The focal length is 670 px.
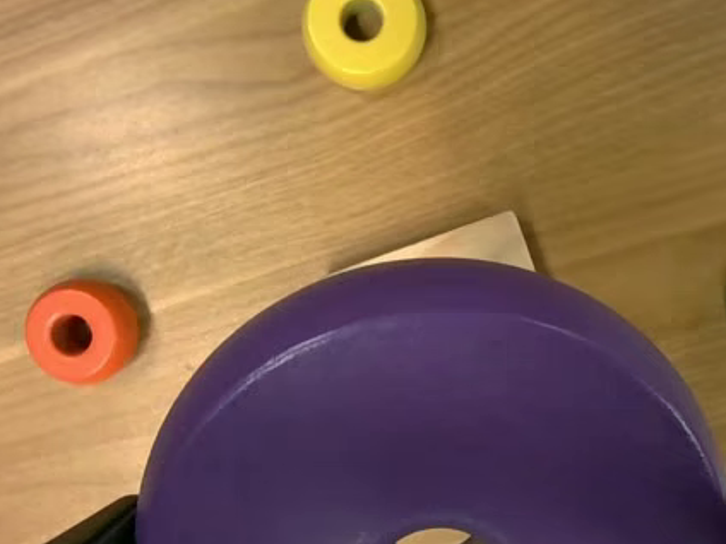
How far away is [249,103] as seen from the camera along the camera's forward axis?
0.951 ft

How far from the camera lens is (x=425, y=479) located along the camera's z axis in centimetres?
7.6

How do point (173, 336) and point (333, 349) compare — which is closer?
point (333, 349)

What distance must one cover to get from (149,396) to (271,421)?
0.790 feet

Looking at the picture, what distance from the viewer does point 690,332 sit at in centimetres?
27.5

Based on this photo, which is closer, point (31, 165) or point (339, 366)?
point (339, 366)

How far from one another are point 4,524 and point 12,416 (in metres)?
0.049

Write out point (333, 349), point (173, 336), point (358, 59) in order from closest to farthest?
point (333, 349), point (358, 59), point (173, 336)

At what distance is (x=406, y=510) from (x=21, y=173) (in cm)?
27.7

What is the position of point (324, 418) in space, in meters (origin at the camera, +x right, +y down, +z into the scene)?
(-0.004, 0.016, 0.075)

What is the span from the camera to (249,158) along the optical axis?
0.954ft

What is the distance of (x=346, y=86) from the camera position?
0.277 metres

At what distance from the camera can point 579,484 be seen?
0.244 feet

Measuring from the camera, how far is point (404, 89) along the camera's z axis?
0.284 m

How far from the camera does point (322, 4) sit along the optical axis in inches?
10.45

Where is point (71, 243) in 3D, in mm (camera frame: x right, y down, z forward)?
(-124, -12, 299)

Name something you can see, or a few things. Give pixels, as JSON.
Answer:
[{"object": "purple ring", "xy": [305, 399]}]

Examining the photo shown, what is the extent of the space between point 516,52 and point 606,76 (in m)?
0.039
